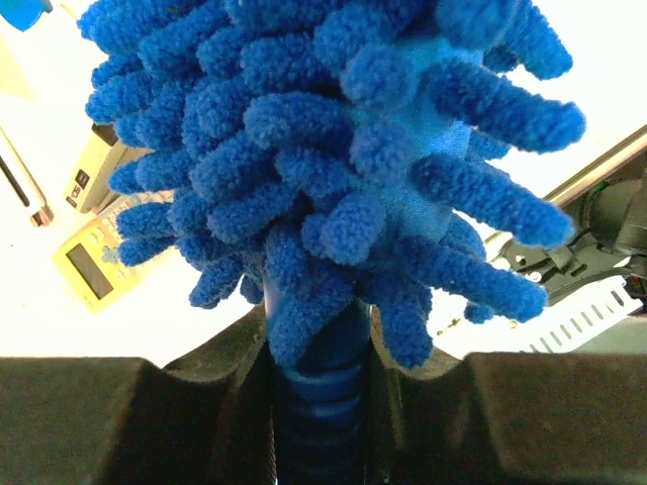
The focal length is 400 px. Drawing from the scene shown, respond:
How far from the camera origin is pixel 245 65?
0.061 meters

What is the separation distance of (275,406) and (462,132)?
73 mm

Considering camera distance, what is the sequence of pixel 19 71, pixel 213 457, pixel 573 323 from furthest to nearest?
pixel 19 71, pixel 573 323, pixel 213 457

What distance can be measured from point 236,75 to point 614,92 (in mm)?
402

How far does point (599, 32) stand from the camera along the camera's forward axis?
340mm

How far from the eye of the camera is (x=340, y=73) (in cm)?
5.8

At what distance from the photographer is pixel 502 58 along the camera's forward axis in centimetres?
7.3

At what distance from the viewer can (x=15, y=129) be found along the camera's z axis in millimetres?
412

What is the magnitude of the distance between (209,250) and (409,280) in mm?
38

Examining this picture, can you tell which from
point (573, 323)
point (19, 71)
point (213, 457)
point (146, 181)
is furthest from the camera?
point (19, 71)

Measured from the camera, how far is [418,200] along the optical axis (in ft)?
0.221

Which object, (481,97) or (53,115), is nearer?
(481,97)

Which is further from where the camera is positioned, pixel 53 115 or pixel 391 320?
pixel 53 115

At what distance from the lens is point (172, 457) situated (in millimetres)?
41

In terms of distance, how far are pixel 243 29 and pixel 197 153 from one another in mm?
21

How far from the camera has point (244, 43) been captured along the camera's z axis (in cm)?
6.2

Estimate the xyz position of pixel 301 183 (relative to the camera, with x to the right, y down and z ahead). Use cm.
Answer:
(-0.4, -0.9, 6.3)

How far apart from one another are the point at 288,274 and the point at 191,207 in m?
0.022

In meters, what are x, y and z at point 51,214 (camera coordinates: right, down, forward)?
(-0.289, -0.029, 0.417)

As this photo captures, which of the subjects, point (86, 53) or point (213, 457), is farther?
point (86, 53)

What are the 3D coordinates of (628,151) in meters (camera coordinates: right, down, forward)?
(0.269, -0.081, 0.347)

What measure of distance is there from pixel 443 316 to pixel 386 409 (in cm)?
33.9

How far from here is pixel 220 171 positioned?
2.51 inches
